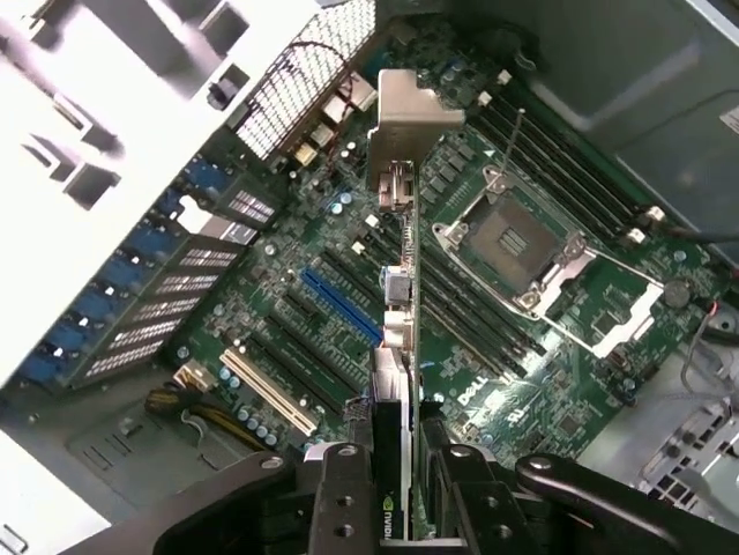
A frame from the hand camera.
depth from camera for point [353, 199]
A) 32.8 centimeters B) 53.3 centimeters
A) 32.8 centimeters
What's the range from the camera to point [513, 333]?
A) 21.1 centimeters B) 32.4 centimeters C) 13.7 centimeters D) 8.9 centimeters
B) 32.4 centimeters
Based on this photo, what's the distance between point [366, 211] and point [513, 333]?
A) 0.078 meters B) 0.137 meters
B) 0.137 meters
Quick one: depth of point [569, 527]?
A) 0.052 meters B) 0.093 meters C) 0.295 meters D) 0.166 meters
B) 0.093 meters
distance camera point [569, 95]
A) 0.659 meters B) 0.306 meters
B) 0.306 meters
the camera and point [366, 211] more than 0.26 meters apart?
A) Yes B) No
A) Yes
